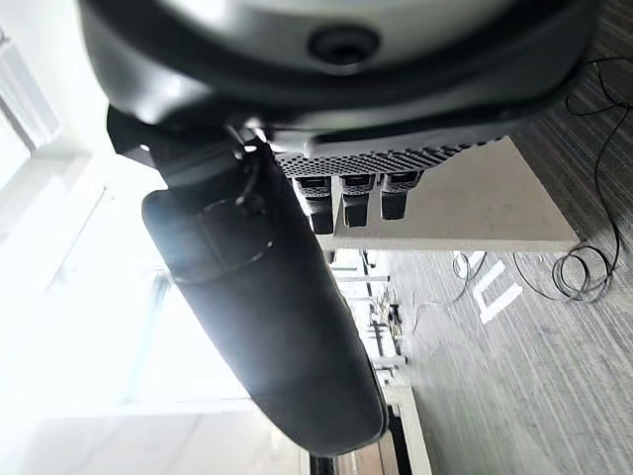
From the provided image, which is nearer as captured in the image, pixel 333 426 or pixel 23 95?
pixel 333 426

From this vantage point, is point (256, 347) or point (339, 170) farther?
point (339, 170)

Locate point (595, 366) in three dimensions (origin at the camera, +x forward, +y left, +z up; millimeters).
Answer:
(765, -719, -306)

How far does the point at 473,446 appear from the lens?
4.241 ft

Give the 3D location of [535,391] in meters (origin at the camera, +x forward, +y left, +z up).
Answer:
(0.960, -0.701, -0.461)

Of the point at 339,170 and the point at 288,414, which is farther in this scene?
the point at 339,170

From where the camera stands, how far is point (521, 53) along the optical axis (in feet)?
0.152

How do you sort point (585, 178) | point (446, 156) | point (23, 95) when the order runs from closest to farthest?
point (446, 156), point (585, 178), point (23, 95)

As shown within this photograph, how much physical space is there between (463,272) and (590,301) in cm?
57.8

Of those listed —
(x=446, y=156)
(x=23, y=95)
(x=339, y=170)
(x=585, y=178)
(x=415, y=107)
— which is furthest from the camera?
(x=23, y=95)

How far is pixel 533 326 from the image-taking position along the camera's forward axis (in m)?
0.968

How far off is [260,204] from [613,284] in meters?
0.989

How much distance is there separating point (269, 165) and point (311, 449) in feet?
0.263

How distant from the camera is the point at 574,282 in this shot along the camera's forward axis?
2.712ft

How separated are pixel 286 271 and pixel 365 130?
0.107ft

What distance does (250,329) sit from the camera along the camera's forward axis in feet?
0.217

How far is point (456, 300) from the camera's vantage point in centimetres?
141.3

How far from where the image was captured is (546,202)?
34.94 inches

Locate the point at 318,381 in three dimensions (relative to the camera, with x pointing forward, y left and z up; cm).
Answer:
(7.5, 0.0, -3.3)

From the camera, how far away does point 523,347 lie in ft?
3.317

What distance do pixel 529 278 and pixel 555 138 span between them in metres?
0.437

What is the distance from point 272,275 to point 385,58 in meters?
0.044

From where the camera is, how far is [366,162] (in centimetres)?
9.8
